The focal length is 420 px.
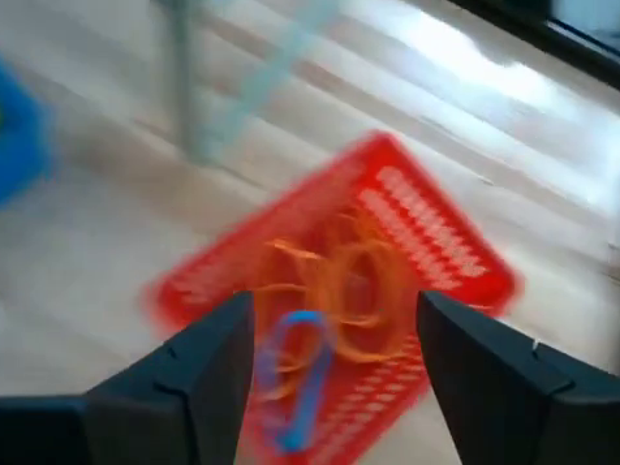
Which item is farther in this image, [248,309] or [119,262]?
[119,262]

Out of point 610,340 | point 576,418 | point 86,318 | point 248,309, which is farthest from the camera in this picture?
point 610,340

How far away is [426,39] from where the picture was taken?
0.33 meters

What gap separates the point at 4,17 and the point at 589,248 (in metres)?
0.42

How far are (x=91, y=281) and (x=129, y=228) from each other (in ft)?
0.12

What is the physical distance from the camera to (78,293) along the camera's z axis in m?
0.23

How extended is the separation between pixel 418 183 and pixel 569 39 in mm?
227

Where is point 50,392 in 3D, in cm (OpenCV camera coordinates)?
(-13.2, 8.1, 21.0)

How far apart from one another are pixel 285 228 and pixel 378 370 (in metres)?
0.10

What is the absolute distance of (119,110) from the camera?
263 mm

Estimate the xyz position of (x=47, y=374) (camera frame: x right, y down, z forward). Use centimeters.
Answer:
(-13.4, 7.3, 21.2)

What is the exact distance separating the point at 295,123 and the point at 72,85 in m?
0.14

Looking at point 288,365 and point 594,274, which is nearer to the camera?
point 288,365

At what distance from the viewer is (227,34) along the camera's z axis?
11.67 inches

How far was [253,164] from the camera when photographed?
0.27 metres

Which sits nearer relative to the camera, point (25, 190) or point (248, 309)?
point (248, 309)

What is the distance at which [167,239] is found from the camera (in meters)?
0.24

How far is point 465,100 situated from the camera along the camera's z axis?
320 mm

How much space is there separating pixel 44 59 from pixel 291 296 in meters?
0.22

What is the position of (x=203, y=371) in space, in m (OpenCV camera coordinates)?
(-0.016, 0.021, 0.065)

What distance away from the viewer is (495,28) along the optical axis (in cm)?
34.9

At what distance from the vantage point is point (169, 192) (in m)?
0.25

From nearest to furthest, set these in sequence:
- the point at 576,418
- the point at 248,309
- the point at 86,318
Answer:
the point at 576,418 → the point at 248,309 → the point at 86,318
